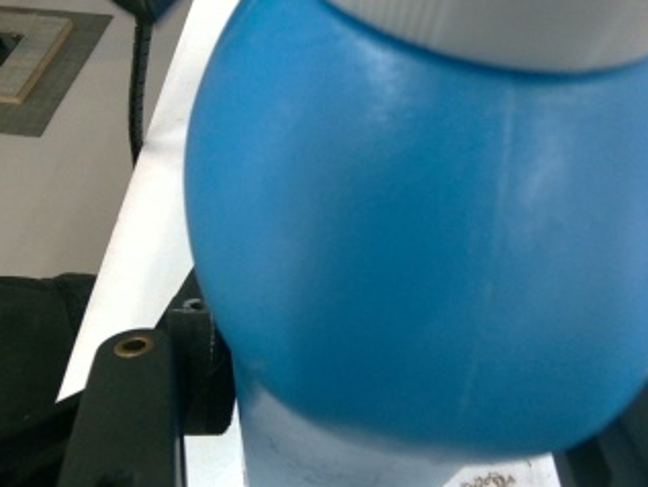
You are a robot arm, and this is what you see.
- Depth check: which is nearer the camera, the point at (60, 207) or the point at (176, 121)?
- The point at (176, 121)
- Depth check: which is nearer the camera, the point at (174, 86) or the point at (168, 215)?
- The point at (168, 215)
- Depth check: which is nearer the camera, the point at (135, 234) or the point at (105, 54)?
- The point at (135, 234)
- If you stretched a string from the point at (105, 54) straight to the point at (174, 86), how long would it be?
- Approximately 134.8 centimetres
